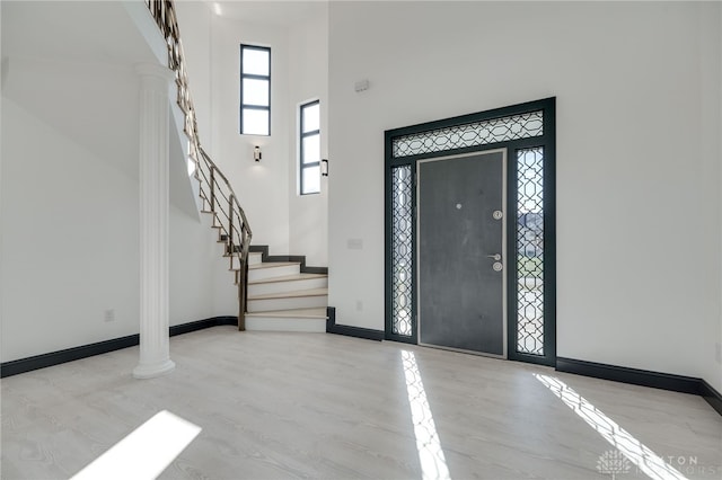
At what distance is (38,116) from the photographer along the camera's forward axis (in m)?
3.24

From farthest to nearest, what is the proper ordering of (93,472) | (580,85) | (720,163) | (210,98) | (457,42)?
(210,98) > (457,42) > (580,85) > (720,163) > (93,472)

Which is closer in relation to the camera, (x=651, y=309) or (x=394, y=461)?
(x=394, y=461)

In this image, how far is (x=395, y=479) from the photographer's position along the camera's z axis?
175cm

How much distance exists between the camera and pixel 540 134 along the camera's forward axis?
335 cm

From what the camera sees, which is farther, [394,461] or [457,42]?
[457,42]

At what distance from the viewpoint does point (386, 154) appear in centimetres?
422

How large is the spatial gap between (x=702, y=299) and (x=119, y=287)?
18.0 ft

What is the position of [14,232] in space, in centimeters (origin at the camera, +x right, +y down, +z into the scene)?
(-313, -7, 320)

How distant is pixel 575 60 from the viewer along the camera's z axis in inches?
125

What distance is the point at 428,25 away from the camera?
12.9 feet

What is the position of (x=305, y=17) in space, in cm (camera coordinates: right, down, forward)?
(-96, -384, 611)

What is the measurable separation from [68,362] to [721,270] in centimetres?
564

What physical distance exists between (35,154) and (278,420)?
3339 millimetres

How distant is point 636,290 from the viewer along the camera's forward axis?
2.94 m

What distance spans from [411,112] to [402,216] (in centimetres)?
121

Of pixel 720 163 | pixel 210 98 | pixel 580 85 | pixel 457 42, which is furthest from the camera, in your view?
pixel 210 98

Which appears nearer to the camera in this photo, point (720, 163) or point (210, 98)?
point (720, 163)

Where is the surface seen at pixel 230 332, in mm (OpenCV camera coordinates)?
(-1717, 1226, 4668)

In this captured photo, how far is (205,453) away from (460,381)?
2.00m

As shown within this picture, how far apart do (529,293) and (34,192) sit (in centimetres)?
480

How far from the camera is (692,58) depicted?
9.03 feet

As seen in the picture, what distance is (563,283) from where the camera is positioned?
10.6ft
